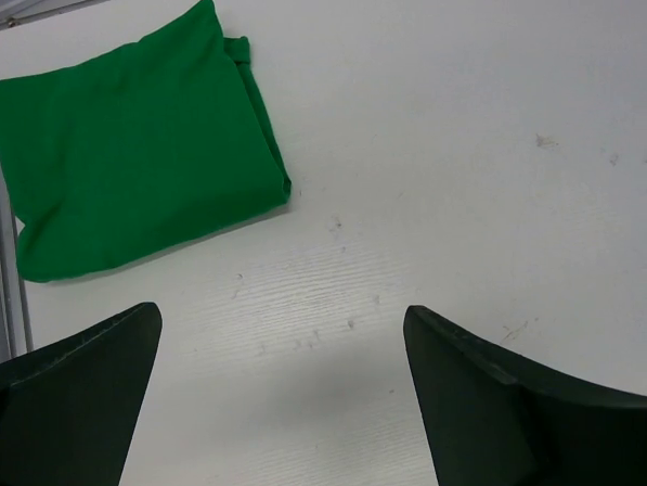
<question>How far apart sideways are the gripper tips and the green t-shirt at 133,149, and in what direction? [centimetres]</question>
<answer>The left-right offset of the green t-shirt at 133,149 with respect to the end effector is 13.4 cm left.</answer>
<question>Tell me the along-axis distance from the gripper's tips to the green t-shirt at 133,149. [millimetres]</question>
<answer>The approach depth from the fingertips to the green t-shirt at 133,149 is about 219 mm.</answer>
